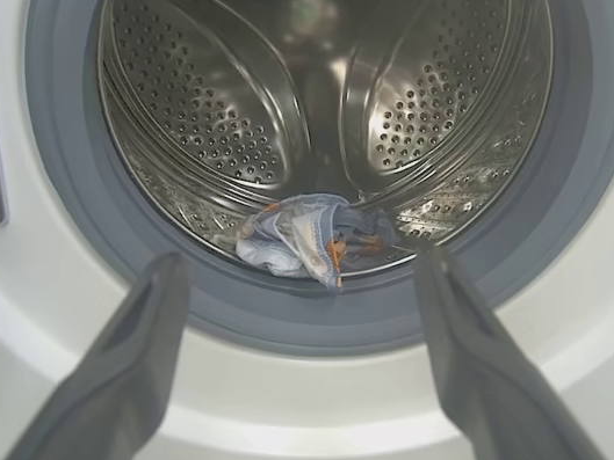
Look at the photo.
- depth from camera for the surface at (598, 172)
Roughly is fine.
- 13 inches.
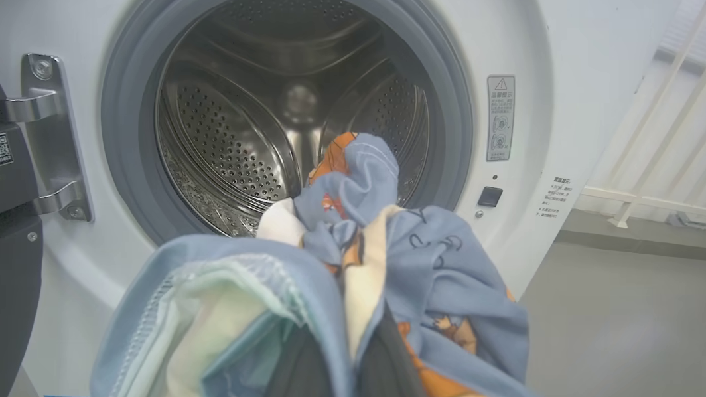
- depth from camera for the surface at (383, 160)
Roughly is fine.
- 6 inches.
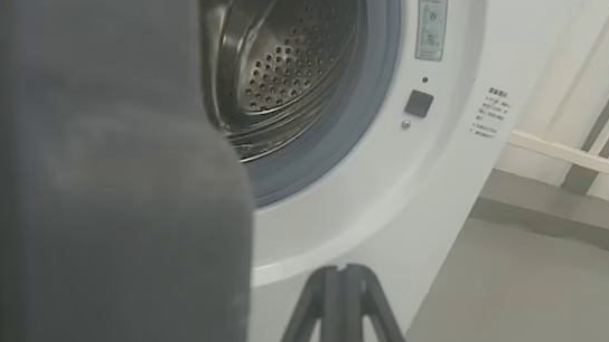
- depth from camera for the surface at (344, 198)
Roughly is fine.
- 22 inches.
